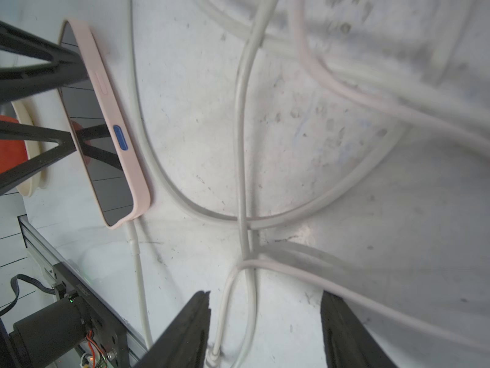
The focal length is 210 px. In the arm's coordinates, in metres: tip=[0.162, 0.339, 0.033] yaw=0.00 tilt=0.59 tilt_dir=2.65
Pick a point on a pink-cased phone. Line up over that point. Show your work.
Pink-cased phone: pixel (83, 35)
Going straight down, the gripper lands at: (285, 278)
Offset right in the image ≈ -0.166 m
Offset up in the image ≈ 0.141 m
Image right, in the arm's axes = (cos(yaw), sin(yaw)) = (cos(0.00), sin(0.00)) = (1.000, 0.000)
Image up, in the arm's axes = (-sin(yaw), cos(yaw)) = (0.000, 1.000)
Move = offset right * image right + offset up * image up = -0.166 * (1.000, 0.000) + 0.141 * (0.000, 1.000) = (-0.166, 0.141) m
New position = tip + move = (0.162, 0.339) + (-0.166, 0.141) = (-0.004, 0.480) m
Distance to move = sqrt((-0.166)^2 + 0.141^2) = 0.218 m
Already lined up (within 0.02 m)? 0.218 >= 0.02, so no
